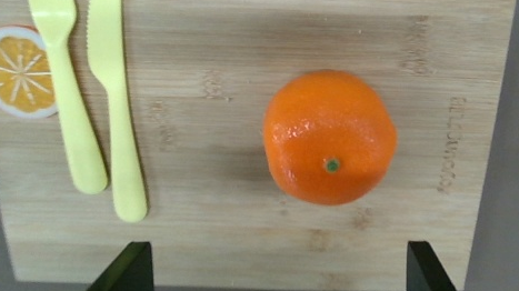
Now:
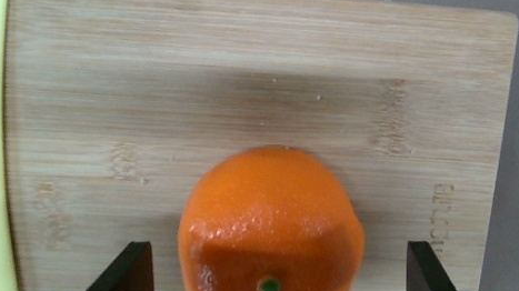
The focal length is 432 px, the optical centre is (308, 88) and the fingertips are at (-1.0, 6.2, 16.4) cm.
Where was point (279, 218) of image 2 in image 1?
[337, 118]
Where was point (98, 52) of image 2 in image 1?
[190, 2]
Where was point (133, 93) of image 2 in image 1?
[218, 33]
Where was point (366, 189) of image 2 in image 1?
[397, 102]
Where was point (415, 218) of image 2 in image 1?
[435, 124]
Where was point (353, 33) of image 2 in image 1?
out of view
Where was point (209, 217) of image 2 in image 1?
[287, 118]
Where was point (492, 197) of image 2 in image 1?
[497, 107]
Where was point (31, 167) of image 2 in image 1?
[145, 90]
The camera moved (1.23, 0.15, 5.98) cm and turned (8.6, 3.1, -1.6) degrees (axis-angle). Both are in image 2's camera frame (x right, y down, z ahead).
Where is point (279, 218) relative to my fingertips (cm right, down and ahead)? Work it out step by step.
Same point in image 1: (337, 118)
Lens distortion: small
With the camera's turn undone = (337, 118) rotated by (-8.6, -3.1, 1.6) degrees = (312, 185)
Disparity in x = 312 - 279 = 33 px
Pixels from centre = 312 - 308 = 4 px
Depth = (focal length · move right - pixels from centre · move ahead) / disparity = (432 · 1.23 - 4 · 5.98) / 33 = (531.36 - 23.92) / 33 = 507.44 / 33 = 15.4 cm
Right of the camera = (x - centre x) · depth / focal length = (279 - 308) · 15.4 / 432 = -1.0 cm
Down from the camera = (y - centre y) · depth / focal length = (218 - 88) · 15.4 / 432 = 4.6 cm
Offset = (right, down, depth) - fingertips = (-1.0, 4.6, 15.4) - (-1.0, 6.2, 16.4) = (0.0, -1.6, -1.0) cm
Is that point where the fingertips would close? maybe
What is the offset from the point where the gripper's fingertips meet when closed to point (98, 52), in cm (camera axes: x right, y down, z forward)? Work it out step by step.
Same point in image 1: (190, 2)
Lens distortion: small
With the camera's turn undone = (190, 2) rotated by (-8.6, -3.1, 1.6) degrees = (169, 64)
Disparity in x = 169 - 98 = 71 px
Pixels from centre = 169 - 308 = -139 px
Depth = (focal length · move right - pixels from centre · move ahead) / disparity = (432 · 1.23 - (-139) · 5.98) / 71 = (531.36 - (-831.22)) / 71 = 1362.58 / 71 = 19.2 cm
Right of the camera = (x - centre x) · depth / focal length = (98 - 308) · 19.2 / 432 = -9.3 cm
Down from the camera = (y - centre y) · depth / focal length = (52 - 88) · 19.2 / 432 = -1.6 cm
Offset = (right, down, depth) - fingertips = (-9.3, -1.6, 19.2) - (-1.0, 6.2, 16.4) = (-8.3, -7.8, 2.8) cm
Is that point where the fingertips would close? no
